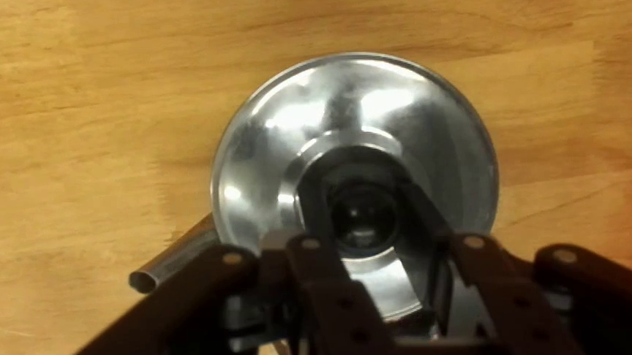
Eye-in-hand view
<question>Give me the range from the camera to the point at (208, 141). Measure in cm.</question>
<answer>29.2 centimetres</answer>
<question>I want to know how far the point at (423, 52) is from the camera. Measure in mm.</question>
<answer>287 millimetres</answer>
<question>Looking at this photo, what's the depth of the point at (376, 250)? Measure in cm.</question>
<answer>17.0 centimetres</answer>
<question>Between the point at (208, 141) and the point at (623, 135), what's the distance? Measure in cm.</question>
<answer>23.3 centimetres</answer>
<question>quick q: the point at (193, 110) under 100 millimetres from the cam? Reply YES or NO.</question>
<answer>NO</answer>
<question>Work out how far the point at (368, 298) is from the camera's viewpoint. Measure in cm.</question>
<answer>10.1 centimetres</answer>
